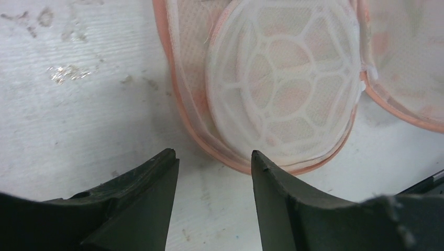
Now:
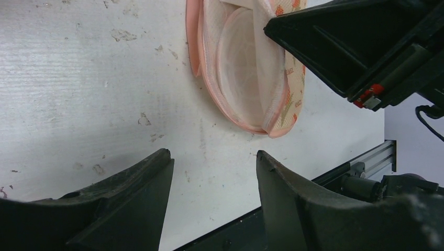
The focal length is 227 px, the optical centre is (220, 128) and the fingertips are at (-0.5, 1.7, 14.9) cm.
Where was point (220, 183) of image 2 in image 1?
[233, 235]
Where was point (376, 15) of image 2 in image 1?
out of view
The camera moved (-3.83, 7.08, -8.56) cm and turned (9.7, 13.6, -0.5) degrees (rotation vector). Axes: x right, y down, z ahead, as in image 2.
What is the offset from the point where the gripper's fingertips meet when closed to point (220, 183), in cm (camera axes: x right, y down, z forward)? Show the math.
Same point in image 1: (233, 235)
Lens distortion: small
With the camera's turn undone = (233, 235) rotated by (-9.7, -13.6, 0.5) degrees = (176, 289)
Disparity in y = 289 - 183 = 106 px
Pixels from centre = 289 - 128 = 161 px
Depth = (focal length × move down - pixels from centre × move ahead) / disparity = (227 × 7.08 - 161 × (-8.56)) / 106 = (1607.16 - (-1378.16)) / 106 = 2985.32 / 106 = 28.2 cm
Right of the camera = (x - centre x) × depth / focal length = (220 - 220) × 28.2 / 227 = 0.0 cm
Down from the camera = (y - centre y) × depth / focal length = (183 - 128) × 28.2 / 227 = 6.8 cm
From the fingertips = (right, down, depth) - fingertips = (0.0, 6.8, 28.2) - (-0.5, 1.7, 14.9) = (0.5, 5.1, 13.3) cm
Would closing now pinch that exact spot? no
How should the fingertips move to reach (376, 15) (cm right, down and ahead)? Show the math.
Same point in image 1: out of view, so can't triangulate
Depth by eye ≈ 13.6 cm
Right of the camera ≈ 9.5 cm
Down from the camera ≈ -6.8 cm
From the fingertips = (right, down, depth) - fingertips = (9.5, -6.8, 13.6) - (-0.5, 1.7, 14.9) = (10.0, -8.5, -1.3) cm
Would closing now pinch that exact spot? no
